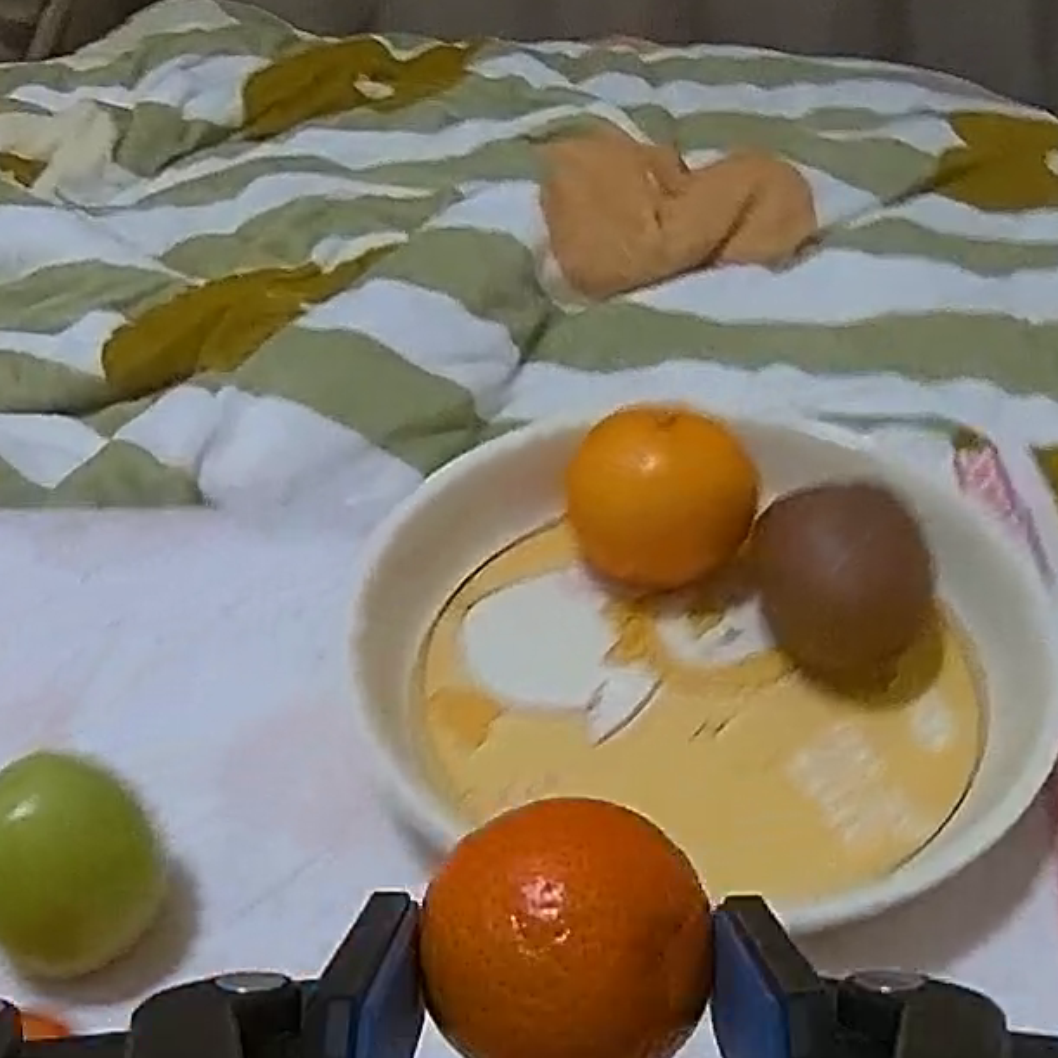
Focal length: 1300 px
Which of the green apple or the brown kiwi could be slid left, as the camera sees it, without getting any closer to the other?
the green apple
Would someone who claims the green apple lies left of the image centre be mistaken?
no
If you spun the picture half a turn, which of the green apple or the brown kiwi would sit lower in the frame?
the brown kiwi
